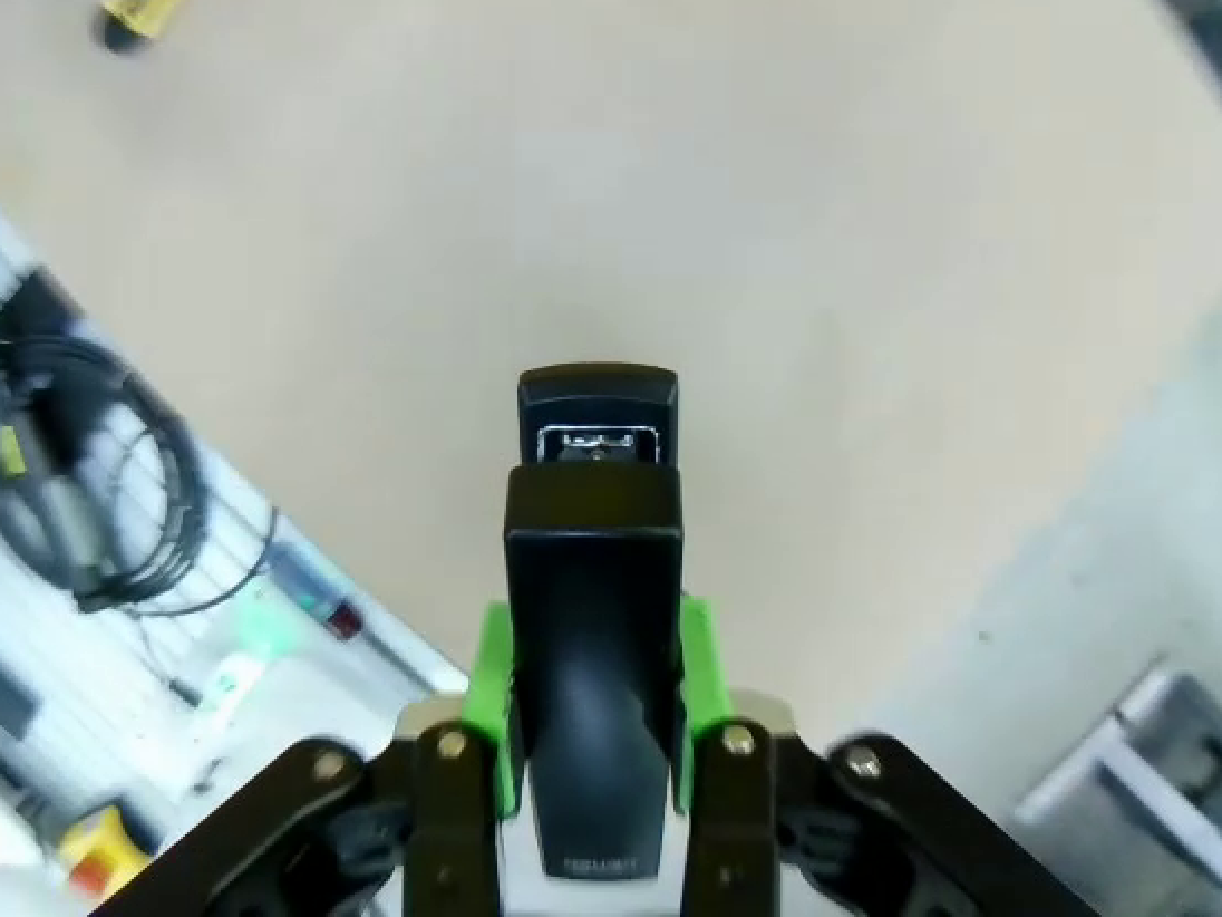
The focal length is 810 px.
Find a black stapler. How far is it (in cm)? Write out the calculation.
Pixel: (592, 585)
Opposite edges: (513, 624), (680, 620)
Size in pixels = sqrt((680 - 513)**2 + (624 - 620)**2) = 167 px
Actual size ~ 2.5 cm
Depth = focal length * actual size / size in pixels = 810 * 2.5 / 167 = 12.1 cm
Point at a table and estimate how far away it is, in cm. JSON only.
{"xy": [765, 226], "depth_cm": 40.3}
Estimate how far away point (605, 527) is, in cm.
11.2
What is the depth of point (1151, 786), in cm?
133.8
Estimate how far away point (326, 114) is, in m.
0.387
